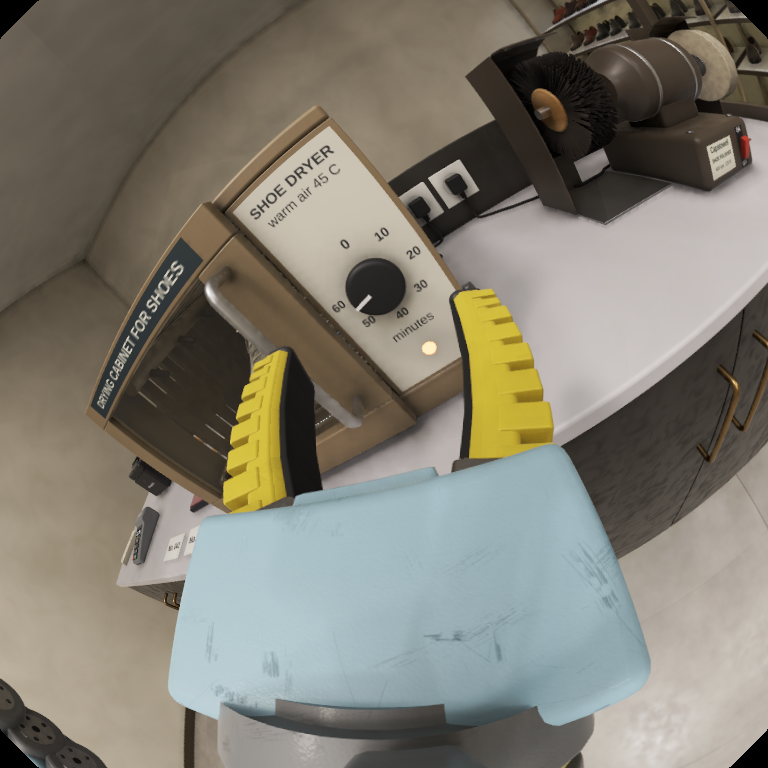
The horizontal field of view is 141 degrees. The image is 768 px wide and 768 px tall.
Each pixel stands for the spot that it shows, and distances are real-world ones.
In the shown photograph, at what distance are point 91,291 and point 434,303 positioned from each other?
3.62 m

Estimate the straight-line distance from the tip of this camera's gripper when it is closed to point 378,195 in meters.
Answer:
0.12

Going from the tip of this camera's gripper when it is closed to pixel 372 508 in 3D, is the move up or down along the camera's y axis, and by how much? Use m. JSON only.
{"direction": "down", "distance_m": 0.037}

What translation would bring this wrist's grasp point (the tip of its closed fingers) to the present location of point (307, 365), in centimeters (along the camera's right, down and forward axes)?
(-5.8, 0.1, 10.6)

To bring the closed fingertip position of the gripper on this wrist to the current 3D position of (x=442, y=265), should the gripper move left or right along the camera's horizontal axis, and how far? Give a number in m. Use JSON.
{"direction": "right", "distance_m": 0.047}

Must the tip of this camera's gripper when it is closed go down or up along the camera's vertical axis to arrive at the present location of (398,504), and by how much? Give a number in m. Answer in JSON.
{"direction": "down", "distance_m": 0.036}

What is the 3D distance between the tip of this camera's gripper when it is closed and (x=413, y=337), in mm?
120

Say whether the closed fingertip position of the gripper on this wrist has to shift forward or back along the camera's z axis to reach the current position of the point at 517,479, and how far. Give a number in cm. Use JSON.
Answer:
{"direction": "back", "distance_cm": 9.4}

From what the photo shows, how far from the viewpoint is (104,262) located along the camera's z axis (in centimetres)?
213.4

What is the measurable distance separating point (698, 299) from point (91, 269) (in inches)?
160.75

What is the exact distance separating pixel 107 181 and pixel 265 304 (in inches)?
121.71

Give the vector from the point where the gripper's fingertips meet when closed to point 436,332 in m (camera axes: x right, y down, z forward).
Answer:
(0.047, -0.027, 0.113)

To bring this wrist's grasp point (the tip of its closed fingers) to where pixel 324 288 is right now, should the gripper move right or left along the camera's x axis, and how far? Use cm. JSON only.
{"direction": "left", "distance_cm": 4.1}

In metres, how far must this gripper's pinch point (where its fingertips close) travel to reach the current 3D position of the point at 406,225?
0.11

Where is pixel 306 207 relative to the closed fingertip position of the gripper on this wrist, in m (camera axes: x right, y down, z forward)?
(-0.050, -0.105, 0.045)

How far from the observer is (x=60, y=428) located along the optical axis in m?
1.41

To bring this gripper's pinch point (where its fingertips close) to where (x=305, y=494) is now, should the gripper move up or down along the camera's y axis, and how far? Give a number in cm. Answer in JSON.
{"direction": "down", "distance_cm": 4.0}

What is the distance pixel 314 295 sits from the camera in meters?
0.23

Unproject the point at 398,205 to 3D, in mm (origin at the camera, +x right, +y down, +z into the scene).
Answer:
(10, -122, 189)

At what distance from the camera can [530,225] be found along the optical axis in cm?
42.8
